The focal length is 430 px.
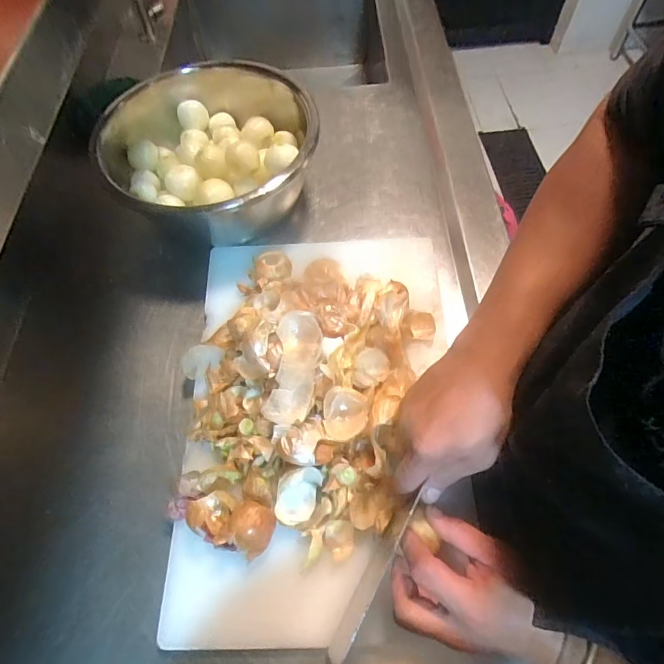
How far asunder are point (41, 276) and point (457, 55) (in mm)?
2240

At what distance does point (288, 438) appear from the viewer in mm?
402

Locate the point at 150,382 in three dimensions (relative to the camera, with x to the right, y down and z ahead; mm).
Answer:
(-222, 62, 526)

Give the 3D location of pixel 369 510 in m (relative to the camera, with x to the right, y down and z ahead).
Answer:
(0.037, 0.176, 0.424)

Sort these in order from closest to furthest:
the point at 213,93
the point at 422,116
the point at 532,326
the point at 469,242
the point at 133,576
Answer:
the point at 532,326 < the point at 133,576 < the point at 469,242 < the point at 213,93 < the point at 422,116

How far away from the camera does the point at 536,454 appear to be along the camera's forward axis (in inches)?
11.82

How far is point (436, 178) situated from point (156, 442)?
551mm

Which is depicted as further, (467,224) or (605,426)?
(467,224)

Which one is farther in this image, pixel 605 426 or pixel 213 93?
pixel 213 93

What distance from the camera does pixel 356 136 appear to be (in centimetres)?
71.2

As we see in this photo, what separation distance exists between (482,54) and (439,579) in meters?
2.455

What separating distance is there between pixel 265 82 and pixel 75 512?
2.008 ft

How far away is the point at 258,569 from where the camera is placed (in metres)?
0.407

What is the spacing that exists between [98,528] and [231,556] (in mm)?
150

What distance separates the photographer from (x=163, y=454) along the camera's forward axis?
478 mm

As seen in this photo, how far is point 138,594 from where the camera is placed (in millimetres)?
418

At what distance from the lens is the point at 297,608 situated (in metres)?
0.388

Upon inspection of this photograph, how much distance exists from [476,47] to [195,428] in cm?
236.4

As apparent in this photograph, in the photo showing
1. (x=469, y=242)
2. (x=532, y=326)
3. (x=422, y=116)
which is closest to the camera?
(x=532, y=326)

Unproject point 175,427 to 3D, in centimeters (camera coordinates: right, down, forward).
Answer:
(-17.8, 10.8, 48.9)

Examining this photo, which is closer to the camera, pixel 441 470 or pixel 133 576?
pixel 441 470

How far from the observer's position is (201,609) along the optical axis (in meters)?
0.397

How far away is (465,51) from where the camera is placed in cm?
208.6
